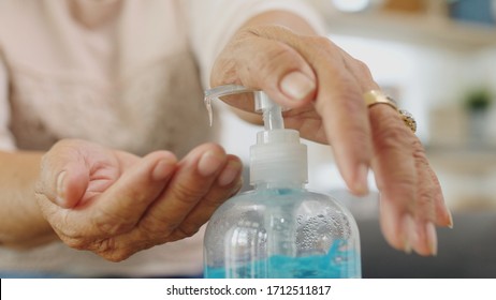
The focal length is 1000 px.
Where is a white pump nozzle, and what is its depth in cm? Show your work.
Pixel: (270, 141)
Edge pixels: (231, 85), (297, 182)
Apparent span = √((297 - 231)² + (182 - 85)²) = 117 px
Actual span ≈ 5.0 cm
Depth = focal length × actual span / apparent span = 1000 × 5.0 / 117 = 42.7 cm
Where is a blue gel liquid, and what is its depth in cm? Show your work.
Pixel: (295, 267)
Edge pixels: (205, 273), (359, 263)
Apparent span = √((359 - 205)² + (273 - 263)²) = 154 px
Actual span ≈ 6.4 cm
Depth = focal length × actual span / apparent span = 1000 × 6.4 / 154 = 41.6 cm
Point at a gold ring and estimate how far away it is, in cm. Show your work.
Pixel: (392, 103)
Edge pixels: (366, 92), (416, 123)
Apparent span = √((416 - 366)² + (123 - 92)²) = 59 px
Actual span ≈ 2.3 cm
Depth = focal length × actual span / apparent span = 1000 × 2.3 / 59 = 39.0 cm
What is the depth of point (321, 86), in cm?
38.5
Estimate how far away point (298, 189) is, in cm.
43.0
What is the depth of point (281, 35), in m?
0.426
